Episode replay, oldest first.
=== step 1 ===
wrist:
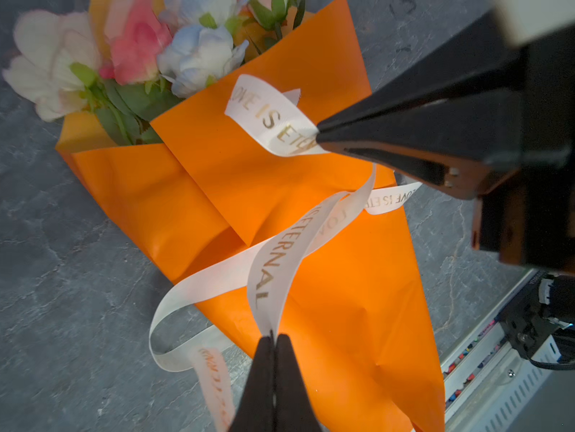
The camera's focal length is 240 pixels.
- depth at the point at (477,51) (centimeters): 8
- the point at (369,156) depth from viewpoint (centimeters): 13
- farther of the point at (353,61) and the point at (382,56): point at (382,56)
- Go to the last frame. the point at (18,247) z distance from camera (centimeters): 20
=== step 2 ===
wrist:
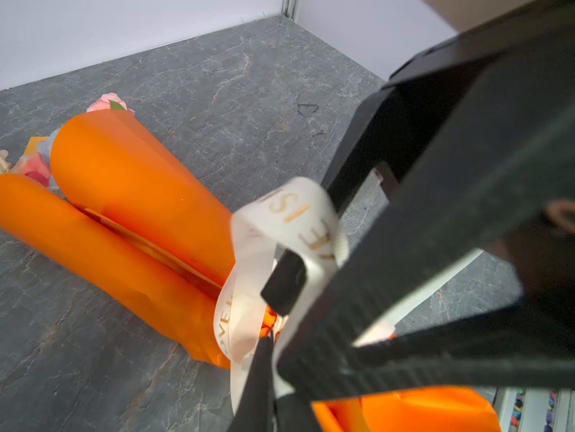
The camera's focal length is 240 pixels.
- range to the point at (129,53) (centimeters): 43
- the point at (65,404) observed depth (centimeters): 19
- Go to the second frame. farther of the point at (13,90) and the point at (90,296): point at (13,90)
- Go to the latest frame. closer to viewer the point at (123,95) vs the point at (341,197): point at (341,197)
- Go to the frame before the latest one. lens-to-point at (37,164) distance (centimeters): 21
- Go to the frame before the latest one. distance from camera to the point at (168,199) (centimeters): 20
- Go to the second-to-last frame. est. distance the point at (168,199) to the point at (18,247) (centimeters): 15
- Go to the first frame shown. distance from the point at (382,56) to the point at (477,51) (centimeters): 31
